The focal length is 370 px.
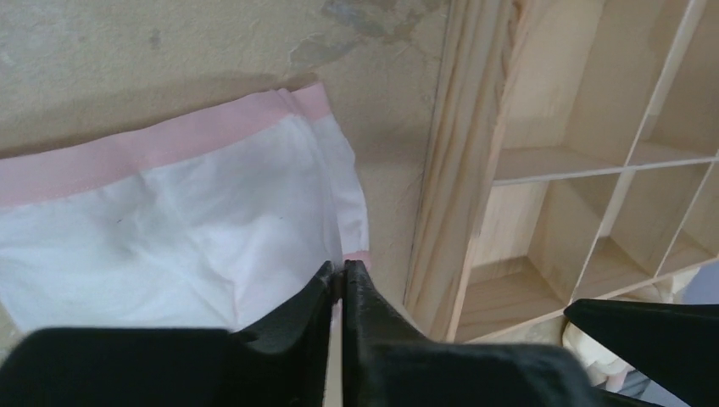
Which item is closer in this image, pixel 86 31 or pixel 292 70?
pixel 86 31

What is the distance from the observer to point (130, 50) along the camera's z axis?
13.7cm

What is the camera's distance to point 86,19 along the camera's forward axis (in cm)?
12.8

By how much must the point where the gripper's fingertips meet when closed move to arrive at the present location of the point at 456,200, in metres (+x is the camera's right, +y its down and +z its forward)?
(0.057, -0.028, 0.048)

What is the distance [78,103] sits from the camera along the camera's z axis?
0.450 feet

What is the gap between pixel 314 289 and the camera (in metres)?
0.111

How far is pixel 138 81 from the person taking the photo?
0.142 metres

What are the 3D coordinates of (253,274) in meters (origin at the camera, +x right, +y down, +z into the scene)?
(-0.059, 0.036, 0.193)

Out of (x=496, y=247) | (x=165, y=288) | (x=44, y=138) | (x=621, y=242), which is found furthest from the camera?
(x=621, y=242)

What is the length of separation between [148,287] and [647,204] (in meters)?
0.377

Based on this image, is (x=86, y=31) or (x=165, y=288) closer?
(x=86, y=31)

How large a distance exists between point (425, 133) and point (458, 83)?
0.115 ft

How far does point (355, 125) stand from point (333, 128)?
1.3 centimetres

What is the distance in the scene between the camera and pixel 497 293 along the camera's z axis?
10.87 inches

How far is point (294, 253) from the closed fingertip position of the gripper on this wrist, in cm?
6.2

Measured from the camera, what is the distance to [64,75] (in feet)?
0.433

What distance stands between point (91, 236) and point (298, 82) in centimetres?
11.0

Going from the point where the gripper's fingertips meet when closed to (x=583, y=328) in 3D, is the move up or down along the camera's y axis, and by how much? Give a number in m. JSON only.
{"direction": "down", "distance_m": 0.031}

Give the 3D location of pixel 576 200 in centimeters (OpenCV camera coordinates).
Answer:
(14.8, -0.5, 25.2)

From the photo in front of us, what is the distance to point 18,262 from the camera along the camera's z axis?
0.145 meters

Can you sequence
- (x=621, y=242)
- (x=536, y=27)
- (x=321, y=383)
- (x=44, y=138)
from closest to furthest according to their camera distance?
(x=321, y=383)
(x=44, y=138)
(x=536, y=27)
(x=621, y=242)

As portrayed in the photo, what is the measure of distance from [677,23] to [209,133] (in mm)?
246

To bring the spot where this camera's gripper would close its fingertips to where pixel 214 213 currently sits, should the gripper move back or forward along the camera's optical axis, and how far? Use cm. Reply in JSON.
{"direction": "forward", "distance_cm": 2.3}

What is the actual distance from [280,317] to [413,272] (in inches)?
6.60

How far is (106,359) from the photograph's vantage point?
0.032 m

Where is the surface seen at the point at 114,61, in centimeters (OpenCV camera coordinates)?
(-9.5, -5.5, 13.6)

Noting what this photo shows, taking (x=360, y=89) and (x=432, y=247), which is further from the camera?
(x=432, y=247)
